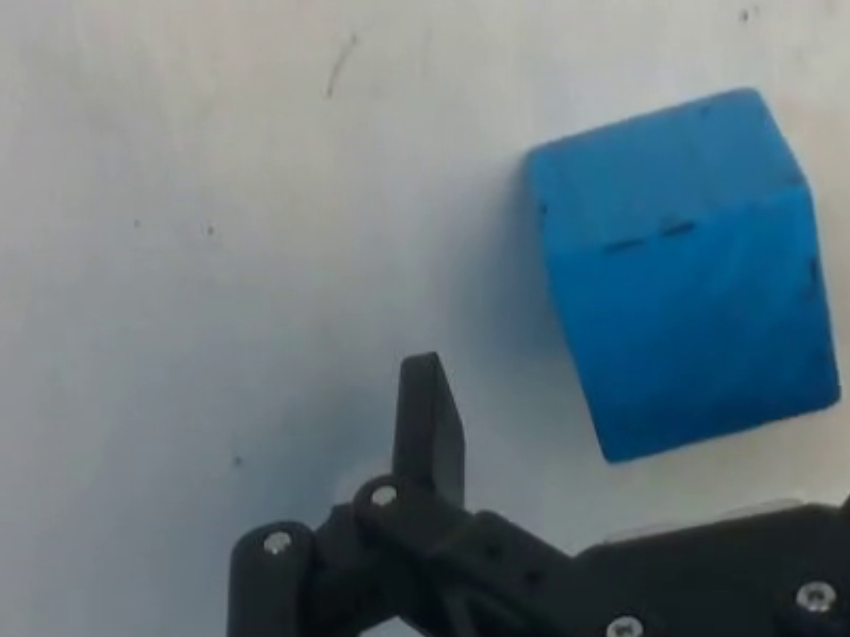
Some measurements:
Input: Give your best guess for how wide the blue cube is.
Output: Roughly 4.9 centimetres
